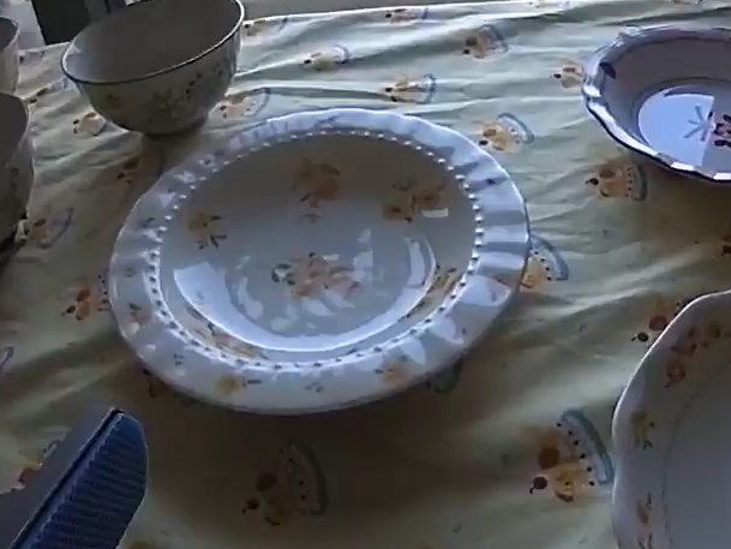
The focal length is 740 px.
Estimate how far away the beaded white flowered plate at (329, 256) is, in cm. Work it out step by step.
Actual size: about 20.2 cm
Edges: (112, 301), (525, 218)
Size in the image = sqrt((525 - 112)^2 + (301 - 218)^2) = 421 px
Depth = focal length * actual size / size in the image = 740 * 20.2 / 421 = 35.5 cm
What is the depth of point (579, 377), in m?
0.320
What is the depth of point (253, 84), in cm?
52.5
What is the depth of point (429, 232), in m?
0.380
